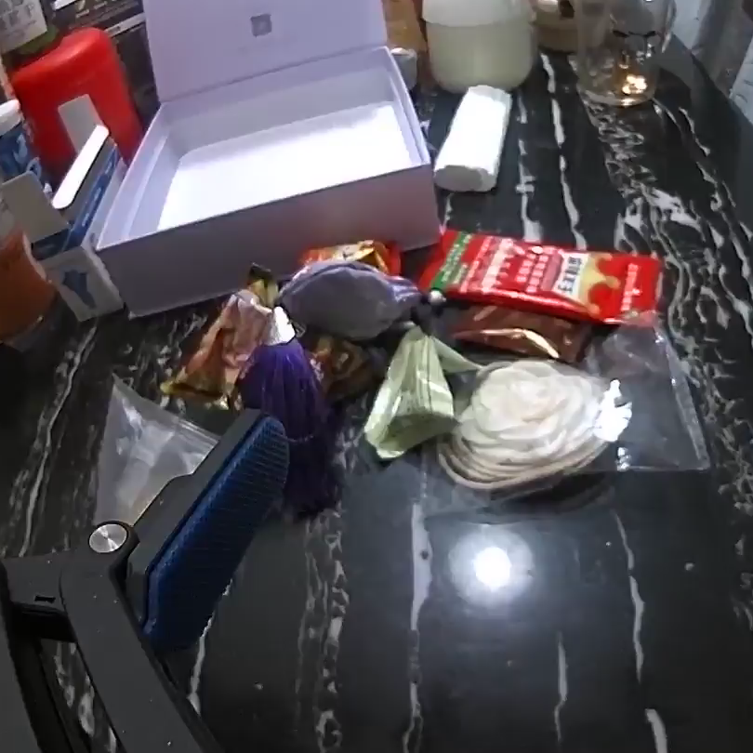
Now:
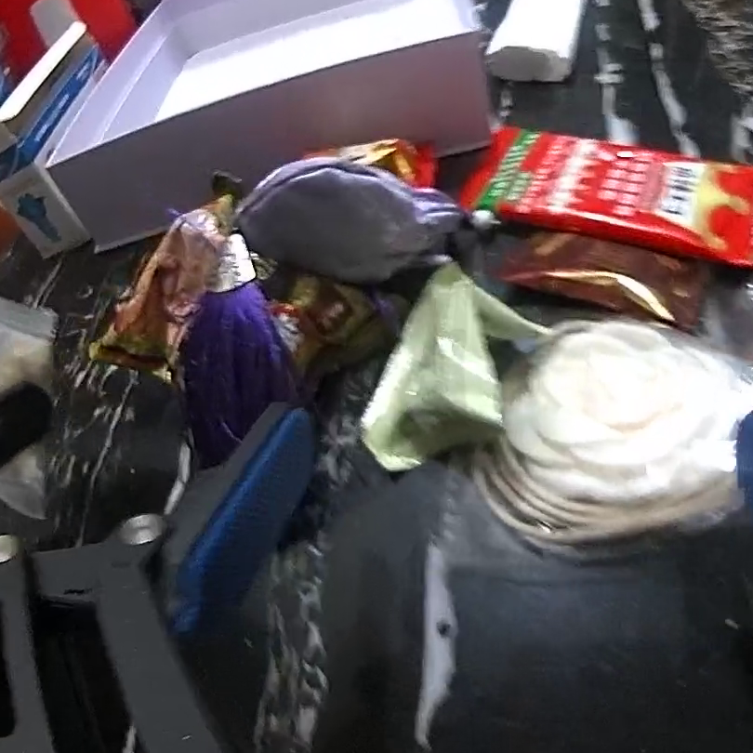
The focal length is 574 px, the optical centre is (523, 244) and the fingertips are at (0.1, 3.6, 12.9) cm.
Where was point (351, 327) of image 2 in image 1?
[353, 370]
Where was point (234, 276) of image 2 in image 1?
[276, 335]
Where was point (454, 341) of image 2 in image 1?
[425, 372]
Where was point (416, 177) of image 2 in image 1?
[389, 268]
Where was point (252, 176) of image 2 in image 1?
[280, 267]
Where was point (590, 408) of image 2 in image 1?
[510, 411]
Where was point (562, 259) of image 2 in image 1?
[490, 323]
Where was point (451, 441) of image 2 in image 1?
[423, 437]
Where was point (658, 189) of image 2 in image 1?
[556, 273]
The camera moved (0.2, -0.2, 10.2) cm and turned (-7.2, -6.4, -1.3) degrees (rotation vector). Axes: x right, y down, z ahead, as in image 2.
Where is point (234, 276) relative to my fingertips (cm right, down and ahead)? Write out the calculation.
Match in image 1: (276, 335)
Lens distortion: noticeable, but triangulation still works here
Corrected for the turn = (276, 335) rotated by (7.2, 6.4, 1.3) degrees = (350, 255)
Parallax in x = 350 − 234 = 116 px
Pixels from centre = 350 − 523 = -173 px
Depth = (focal length × move right − pixels from centre × move ahead) / parallax = (574 × 0.2 − (-173) × 10.2) / 116 = (114.8 − (-1764.6)) / 116 = 1879.4 / 116 = 16.2 cm
Right of the camera ≈ -9.0 cm
Down from the camera ≈ 1.0 cm
Offset = (right, down, depth) − fingertips = (-9.0, 1.0, 16.2) − (0.1, 3.6, 12.9) = (-9.1, -2.6, 3.3) cm
Between the fingers? no
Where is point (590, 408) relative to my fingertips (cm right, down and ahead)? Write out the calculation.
Match in image 1: (510, 411)
Lens distortion: small
Corrected for the turn = (510, 411) rotated by (7.2, 6.4, 1.3) degrees = (571, 336)
Parallax in y = 336 − 408 = -72 px
Pixels from centre = 336 − 244 = 92 px
Depth = (focal length × move down − pixels from centre × move ahead) / parallax = (574 × (-0.2) − 92 × 10.2) / (-72) = (-114.8 − 938.4) / (-72) = -1053.2 / (-72) = 14.6 cm
Right of the camera ≈ 1.8 cm
Down from the camera ≈ 4.3 cm
Offset = (right, down, depth) − fingertips = (1.8, 4.3, 14.6) − (0.1, 3.6, 12.9) = (1.7, 0.7, 1.7) cm
Between the fingers? maybe
